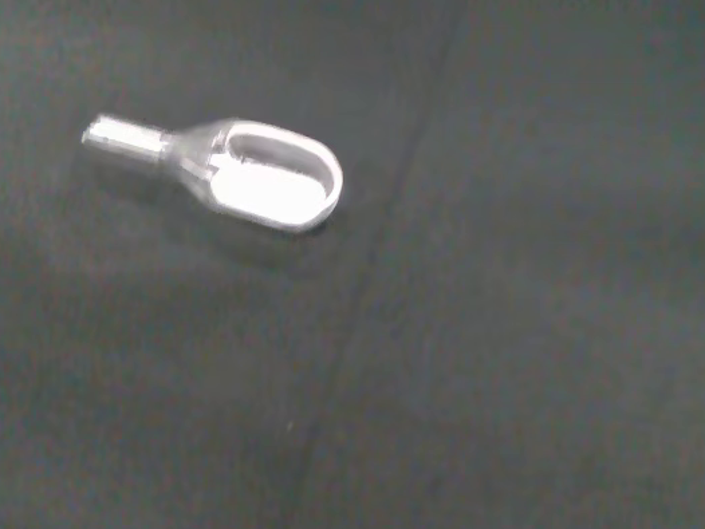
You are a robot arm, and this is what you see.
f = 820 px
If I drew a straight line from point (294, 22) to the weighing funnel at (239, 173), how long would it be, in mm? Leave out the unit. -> 108
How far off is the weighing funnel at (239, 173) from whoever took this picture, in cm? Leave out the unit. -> 31.7
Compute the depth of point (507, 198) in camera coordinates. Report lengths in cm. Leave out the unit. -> 33.0
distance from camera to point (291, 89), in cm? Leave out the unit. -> 36.3
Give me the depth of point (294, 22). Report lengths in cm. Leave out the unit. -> 38.8
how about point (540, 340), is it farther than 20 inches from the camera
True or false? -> false
